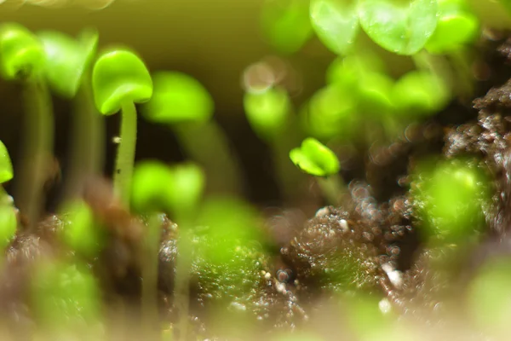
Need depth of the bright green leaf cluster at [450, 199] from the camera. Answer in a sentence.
Along the camera's viewing axis, the bright green leaf cluster at [450, 199] is 6.5 centimetres out.
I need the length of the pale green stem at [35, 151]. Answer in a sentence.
Along its longest axis, the pale green stem at [35, 151] measures 1.7 centimetres.
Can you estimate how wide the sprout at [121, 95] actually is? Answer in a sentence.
A gripper closing on the sprout at [121, 95] needs an opening of about 0.5 centimetres.
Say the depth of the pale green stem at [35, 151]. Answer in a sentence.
The depth of the pale green stem at [35, 151] is 7.8 centimetres.
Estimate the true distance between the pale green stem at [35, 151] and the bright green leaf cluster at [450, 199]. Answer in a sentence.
The distance from the pale green stem at [35, 151] to the bright green leaf cluster at [450, 199] is 4.8 centimetres.
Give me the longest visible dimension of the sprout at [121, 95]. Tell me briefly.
At its longest, the sprout at [121, 95] measures roughly 1.4 centimetres.
